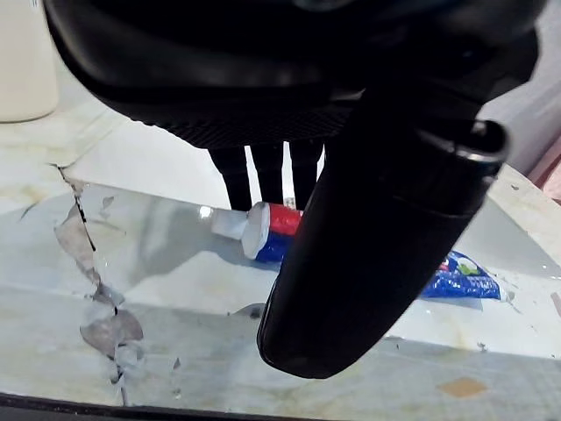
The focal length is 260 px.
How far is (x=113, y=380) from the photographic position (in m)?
0.131

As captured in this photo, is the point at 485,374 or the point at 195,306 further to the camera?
the point at 485,374

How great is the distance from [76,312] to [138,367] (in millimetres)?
39

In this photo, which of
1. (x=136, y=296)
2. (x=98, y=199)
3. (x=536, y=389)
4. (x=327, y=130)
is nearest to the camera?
(x=327, y=130)

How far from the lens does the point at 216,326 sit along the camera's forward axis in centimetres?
12.6

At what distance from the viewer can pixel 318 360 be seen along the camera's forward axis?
76 mm

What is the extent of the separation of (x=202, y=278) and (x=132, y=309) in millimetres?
32

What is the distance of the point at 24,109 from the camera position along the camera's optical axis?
0.197 meters

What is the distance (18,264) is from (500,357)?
263 millimetres

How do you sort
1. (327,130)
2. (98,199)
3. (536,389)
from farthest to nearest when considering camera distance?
(536,389) → (98,199) → (327,130)

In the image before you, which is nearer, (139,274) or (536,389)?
(139,274)

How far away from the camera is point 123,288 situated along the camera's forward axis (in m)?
0.122

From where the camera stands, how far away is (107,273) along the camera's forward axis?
12.4cm

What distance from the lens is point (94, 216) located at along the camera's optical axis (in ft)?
0.463

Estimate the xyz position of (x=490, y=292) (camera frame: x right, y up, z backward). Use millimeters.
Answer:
(127, -46, -172)

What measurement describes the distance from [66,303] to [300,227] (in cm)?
11.9

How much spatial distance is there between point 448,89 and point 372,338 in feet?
0.189

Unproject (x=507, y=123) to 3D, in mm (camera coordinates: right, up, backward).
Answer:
(467, 213, -583)

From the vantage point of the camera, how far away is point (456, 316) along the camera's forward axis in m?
0.169

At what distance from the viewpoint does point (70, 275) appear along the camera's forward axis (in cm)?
12.1

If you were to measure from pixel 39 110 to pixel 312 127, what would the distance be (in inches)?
10.00

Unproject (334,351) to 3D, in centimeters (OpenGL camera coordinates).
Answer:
(1.1, -3.5, -7.2)

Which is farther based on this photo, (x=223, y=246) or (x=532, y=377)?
(x=532, y=377)
